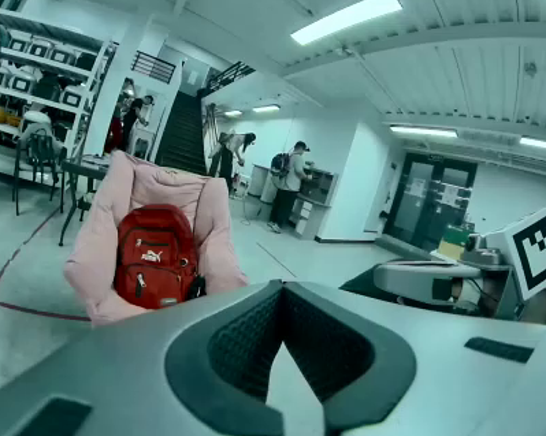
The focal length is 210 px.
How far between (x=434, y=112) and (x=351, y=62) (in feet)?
6.24

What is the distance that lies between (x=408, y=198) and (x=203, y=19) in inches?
229.02

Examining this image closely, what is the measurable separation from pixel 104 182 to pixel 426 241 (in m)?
5.82

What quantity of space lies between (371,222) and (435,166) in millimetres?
2193

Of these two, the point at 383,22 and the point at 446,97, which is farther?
the point at 446,97

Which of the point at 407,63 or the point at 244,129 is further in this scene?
the point at 244,129

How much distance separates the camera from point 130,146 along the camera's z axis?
13.039 feet

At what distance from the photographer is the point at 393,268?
0.638 feet

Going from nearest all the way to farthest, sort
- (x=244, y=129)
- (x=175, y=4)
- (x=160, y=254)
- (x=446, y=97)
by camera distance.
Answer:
(x=160, y=254), (x=175, y=4), (x=446, y=97), (x=244, y=129)

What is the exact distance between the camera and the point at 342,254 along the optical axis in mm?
3554

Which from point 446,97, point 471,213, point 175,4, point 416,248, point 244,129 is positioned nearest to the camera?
point 175,4

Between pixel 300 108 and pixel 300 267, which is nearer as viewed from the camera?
pixel 300 267

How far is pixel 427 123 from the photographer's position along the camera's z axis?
2.92m

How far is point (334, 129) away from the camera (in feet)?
12.06

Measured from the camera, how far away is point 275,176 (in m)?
3.55

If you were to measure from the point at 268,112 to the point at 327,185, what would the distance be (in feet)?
9.46

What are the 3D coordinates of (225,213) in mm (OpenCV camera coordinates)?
(-251, -19, 1071)

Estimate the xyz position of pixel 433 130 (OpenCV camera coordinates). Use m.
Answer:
(2.634, -1.357, 2.651)

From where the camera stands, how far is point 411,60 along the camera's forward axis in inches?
71.14

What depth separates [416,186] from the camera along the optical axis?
15.036 ft

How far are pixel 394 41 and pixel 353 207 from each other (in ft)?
10.03

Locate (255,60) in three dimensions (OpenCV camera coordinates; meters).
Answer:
(-0.315, -2.586, 2.810)

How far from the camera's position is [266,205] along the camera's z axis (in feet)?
13.16
